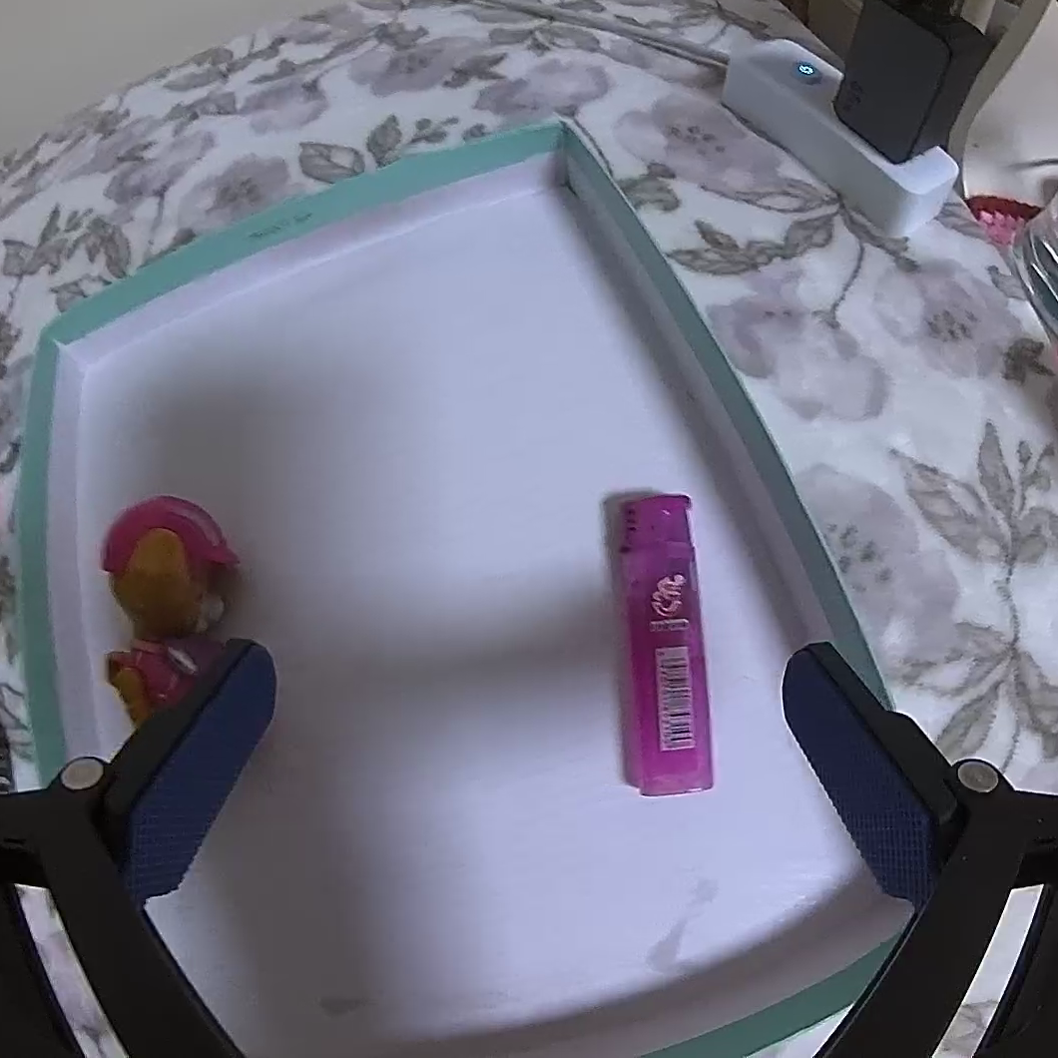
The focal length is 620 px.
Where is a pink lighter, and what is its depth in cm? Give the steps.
Position in the image: (664, 640)
Edge pixels: (623, 646), (703, 641)
Size in pixels = √((703 - 623)² + (646 - 641)²) = 80 px
Real size ≈ 2.1 cm
Distance from the camera = focal length · real size / size in pixels = 620 · 2.1 / 80 = 16.3 cm
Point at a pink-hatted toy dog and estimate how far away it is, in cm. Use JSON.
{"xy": [165, 590], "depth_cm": 13.8}
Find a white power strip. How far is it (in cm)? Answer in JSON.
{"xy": [833, 141], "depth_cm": 21.2}
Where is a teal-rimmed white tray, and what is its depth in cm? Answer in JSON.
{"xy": [354, 211], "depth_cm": 21.2}
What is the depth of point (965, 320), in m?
0.197
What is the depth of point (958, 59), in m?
0.141
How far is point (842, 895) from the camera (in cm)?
12.4
